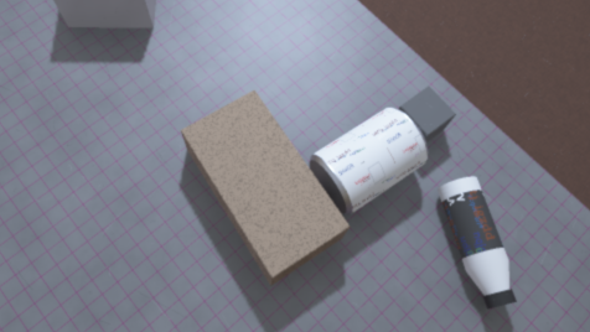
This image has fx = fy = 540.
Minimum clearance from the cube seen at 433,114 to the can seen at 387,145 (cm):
1.2
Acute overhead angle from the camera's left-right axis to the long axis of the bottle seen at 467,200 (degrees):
77
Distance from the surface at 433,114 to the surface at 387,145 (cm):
8.4
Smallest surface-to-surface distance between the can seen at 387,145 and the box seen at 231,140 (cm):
0.9
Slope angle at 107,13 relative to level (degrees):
90
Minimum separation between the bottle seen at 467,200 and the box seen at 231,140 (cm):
11.4
